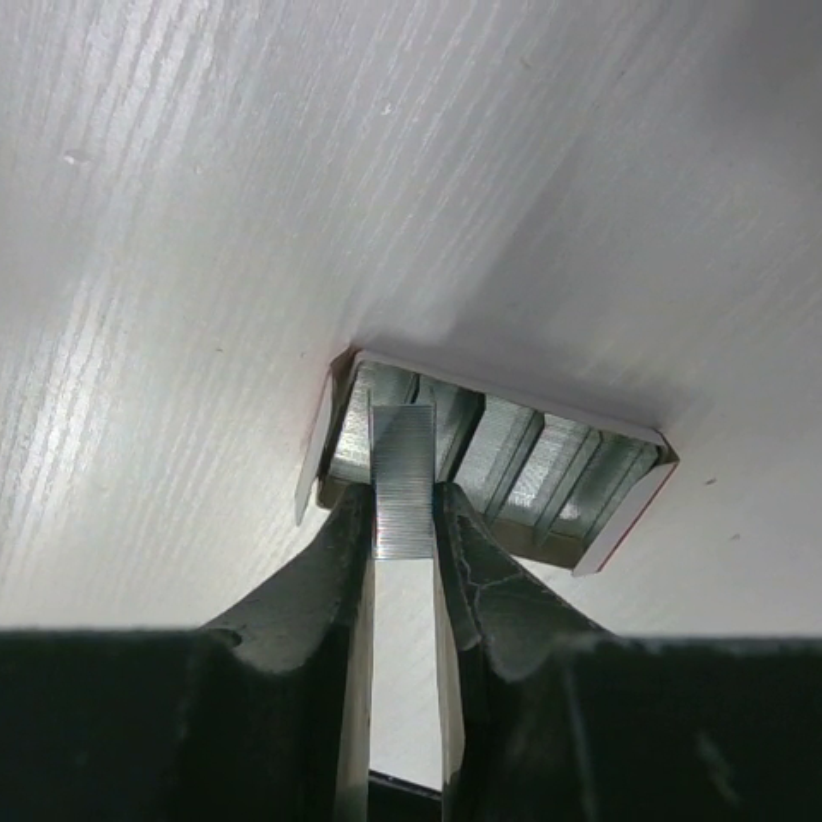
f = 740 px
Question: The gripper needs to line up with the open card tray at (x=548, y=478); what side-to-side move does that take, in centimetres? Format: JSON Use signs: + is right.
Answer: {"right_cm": 3.2}

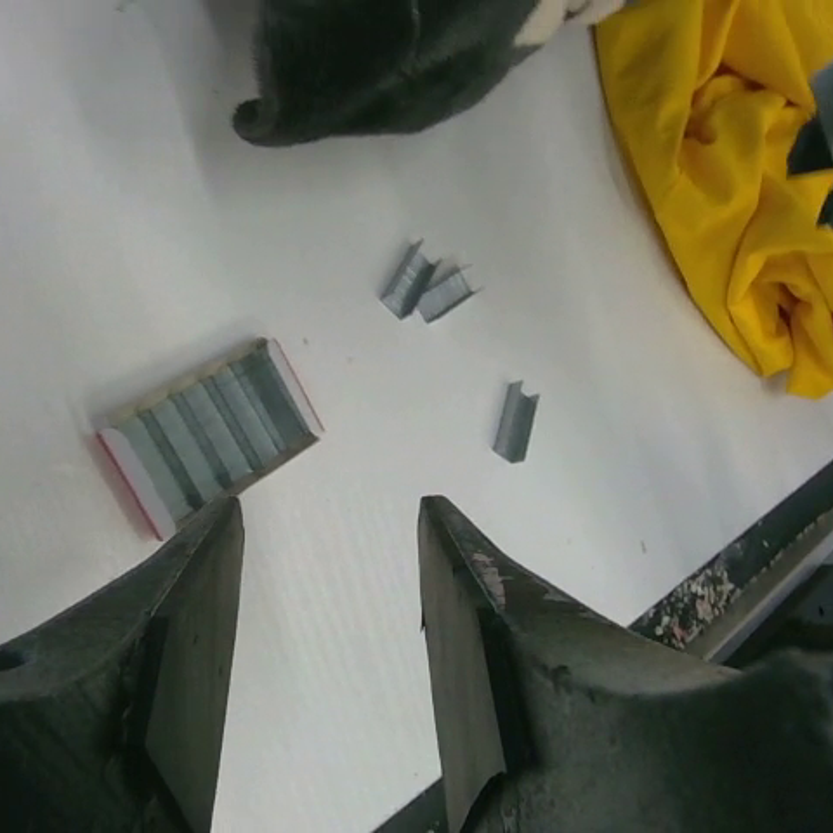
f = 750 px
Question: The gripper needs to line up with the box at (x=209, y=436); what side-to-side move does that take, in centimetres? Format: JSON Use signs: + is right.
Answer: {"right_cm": -4.1}

